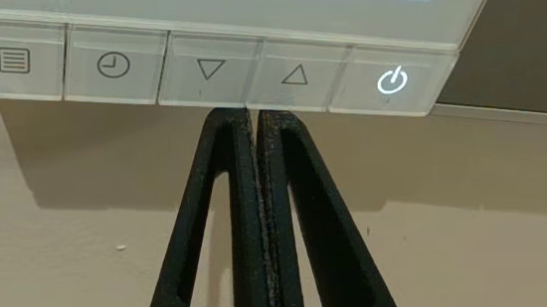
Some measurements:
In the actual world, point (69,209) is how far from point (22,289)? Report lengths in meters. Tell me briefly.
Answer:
The distance from point (69,209) to point (22,289) is 0.032 m.
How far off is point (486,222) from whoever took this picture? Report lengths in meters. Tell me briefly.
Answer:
The range from the camera to point (486,222) is 0.190 m.
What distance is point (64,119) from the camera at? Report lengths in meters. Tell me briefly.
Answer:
The estimated depth of point (64,119) from the camera is 0.131 m.
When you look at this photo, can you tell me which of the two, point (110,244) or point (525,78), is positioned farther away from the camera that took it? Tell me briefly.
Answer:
Between point (525,78) and point (110,244), the one that lies farther from the camera is point (110,244).
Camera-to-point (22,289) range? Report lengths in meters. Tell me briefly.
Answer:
From the viewpoint of this photo, point (22,289) is 0.163 m away.
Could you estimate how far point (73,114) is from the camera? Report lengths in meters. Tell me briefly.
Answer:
Along the camera's viewing axis, point (73,114) is 0.131 m out.
